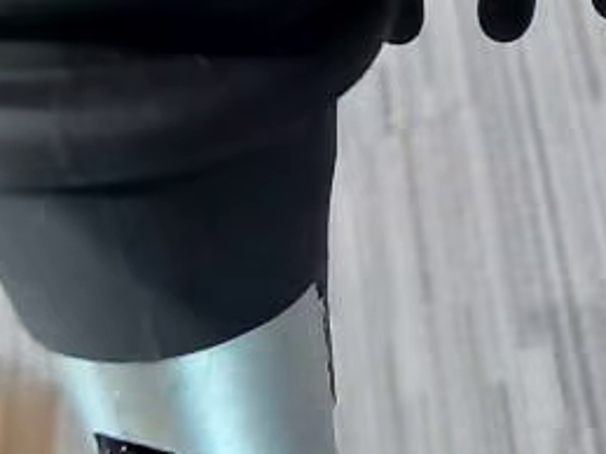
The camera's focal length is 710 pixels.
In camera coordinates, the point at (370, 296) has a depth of 822 millimetres.
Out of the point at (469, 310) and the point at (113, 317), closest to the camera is the point at (113, 317).
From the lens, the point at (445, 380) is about 736 millimetres away.
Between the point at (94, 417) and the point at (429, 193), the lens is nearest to the point at (94, 417).
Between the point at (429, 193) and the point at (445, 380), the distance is 205 millimetres.
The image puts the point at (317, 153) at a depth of 65 millimetres.
